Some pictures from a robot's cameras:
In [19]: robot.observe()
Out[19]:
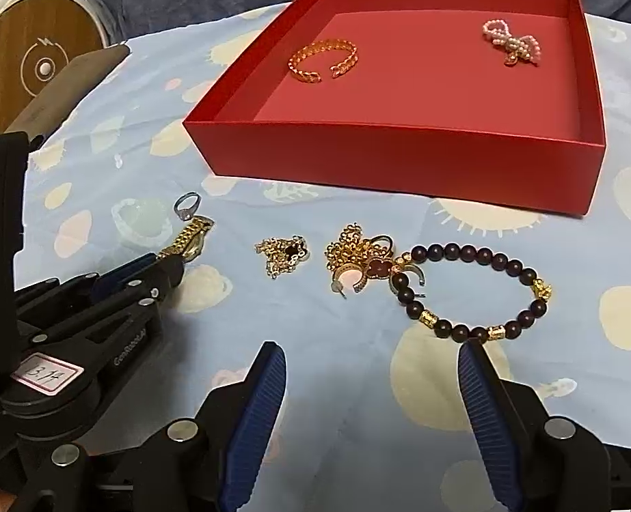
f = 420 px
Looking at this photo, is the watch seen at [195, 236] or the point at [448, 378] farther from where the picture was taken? watch seen at [195, 236]
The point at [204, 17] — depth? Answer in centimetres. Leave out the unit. 93.2
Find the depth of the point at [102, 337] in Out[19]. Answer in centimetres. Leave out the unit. 14.5
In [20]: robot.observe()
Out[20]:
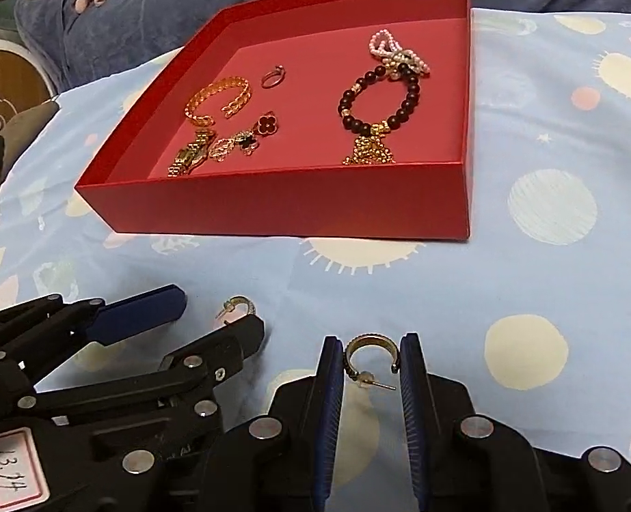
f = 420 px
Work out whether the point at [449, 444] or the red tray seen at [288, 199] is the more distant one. red tray seen at [288, 199]
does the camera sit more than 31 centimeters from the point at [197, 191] no
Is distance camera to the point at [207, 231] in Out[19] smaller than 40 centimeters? yes
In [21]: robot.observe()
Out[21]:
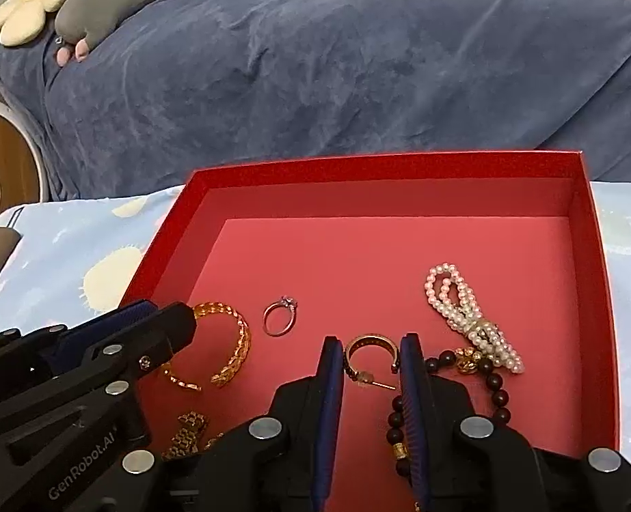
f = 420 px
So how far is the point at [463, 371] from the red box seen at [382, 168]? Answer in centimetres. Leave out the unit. 11.6
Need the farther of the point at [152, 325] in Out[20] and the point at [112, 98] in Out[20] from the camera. point at [112, 98] in Out[20]
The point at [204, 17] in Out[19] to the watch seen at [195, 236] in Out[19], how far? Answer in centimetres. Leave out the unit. 92.5
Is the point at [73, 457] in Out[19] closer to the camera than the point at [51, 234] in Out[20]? yes
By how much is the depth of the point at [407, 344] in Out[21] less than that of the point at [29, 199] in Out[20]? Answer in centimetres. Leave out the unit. 25.3
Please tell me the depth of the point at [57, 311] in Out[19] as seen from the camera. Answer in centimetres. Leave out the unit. 18.8
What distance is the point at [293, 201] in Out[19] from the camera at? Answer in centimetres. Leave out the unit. 24.9
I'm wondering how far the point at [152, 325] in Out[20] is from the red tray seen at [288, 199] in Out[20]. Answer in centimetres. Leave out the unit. 9.3
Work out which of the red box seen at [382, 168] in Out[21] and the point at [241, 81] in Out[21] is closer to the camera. red box seen at [382, 168] in Out[21]
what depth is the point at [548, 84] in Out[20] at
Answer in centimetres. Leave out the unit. 22.6
